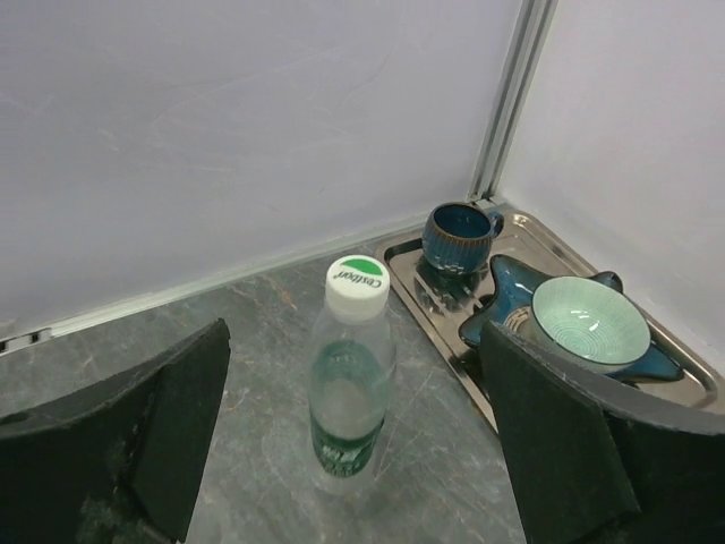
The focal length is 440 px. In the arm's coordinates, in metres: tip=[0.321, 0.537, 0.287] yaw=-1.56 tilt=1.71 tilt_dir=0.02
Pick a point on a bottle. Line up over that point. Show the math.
Bottle: at (352, 397)
Spot straight below the gripper: below the picture
Gap right in the picture ~ 0.008 m
Gap up in the picture ~ 0.045 m
Picture right, in the arm's axes = (cos(yaw), sin(yaw)) = (cos(-1.56), sin(-1.56)) = (0.011, -1.000)
Picture up, in the arm's axes = (-sin(yaw), cos(yaw)) = (1.000, 0.011)
Move = gap right * picture right + gap up * picture up = 0.008 * (0.011, -1.000) + 0.045 * (1.000, 0.011) = (0.045, -0.008) m
Goal = tip + move = (0.321, 0.537) + (0.045, -0.008) = (0.366, 0.529) m
Distance to move = sqrt(0.045**2 + (-0.008)**2) = 0.046 m
Lined up before the move (within 0.02 m)? 0.046 >= 0.02, so no
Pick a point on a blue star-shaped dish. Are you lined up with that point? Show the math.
Blue star-shaped dish: at (510, 289)
Spot straight below the gripper: below the picture
Gap right in the picture ~ 0.192 m
Gap up in the picture ~ 0.258 m
Picture right, in the arm's axes = (cos(yaw), sin(yaw)) = (cos(-1.56), sin(-1.56)) = (0.011, -1.000)
Picture up, in the arm's axes = (-sin(yaw), cos(yaw)) = (1.000, 0.011)
Move = gap right * picture right + gap up * picture up = 0.192 * (0.011, -1.000) + 0.258 * (1.000, 0.011) = (0.260, -0.189) m
Goal = tip + move = (0.321, 0.537) + (0.260, -0.189) = (0.581, 0.348) m
Distance to move = sqrt(0.260**2 + (-0.189)**2) = 0.321 m
Lined up (within 0.02 m)? 0.321 >= 0.02, so no
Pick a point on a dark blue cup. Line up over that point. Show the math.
Dark blue cup: at (455, 237)
Spot straight below the gripper: below the picture
Gap right in the picture ~ 0.131 m
Gap up in the picture ~ 0.309 m
Picture right, in the arm's axes = (cos(yaw), sin(yaw)) = (cos(-1.56), sin(-1.56)) = (0.011, -1.000)
Picture up, in the arm's axes = (-sin(yaw), cos(yaw)) = (1.000, 0.011)
Move = gap right * picture right + gap up * picture up = 0.131 * (0.011, -1.000) + 0.309 * (1.000, 0.011) = (0.310, -0.128) m
Goal = tip + move = (0.321, 0.537) + (0.310, -0.128) = (0.631, 0.409) m
Distance to move = sqrt(0.310**2 + (-0.128)**2) = 0.335 m
Lined up before the move (within 0.02 m)? 0.335 >= 0.02, so no
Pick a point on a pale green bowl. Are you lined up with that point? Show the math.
Pale green bowl: at (589, 323)
Spot straight below the gripper: below the picture
Gap right in the picture ~ 0.256 m
Gap up in the picture ~ 0.201 m
Picture right, in the arm's axes = (cos(yaw), sin(yaw)) = (cos(-1.56), sin(-1.56)) = (0.011, -1.000)
Picture up, in the arm's axes = (-sin(yaw), cos(yaw)) = (1.000, 0.011)
Move = gap right * picture right + gap up * picture up = 0.256 * (0.011, -1.000) + 0.201 * (1.000, 0.011) = (0.204, -0.254) m
Goal = tip + move = (0.321, 0.537) + (0.204, -0.254) = (0.525, 0.283) m
Distance to move = sqrt(0.204**2 + (-0.254)**2) = 0.326 m
Lined up (within 0.02 m)? 0.326 >= 0.02, so no
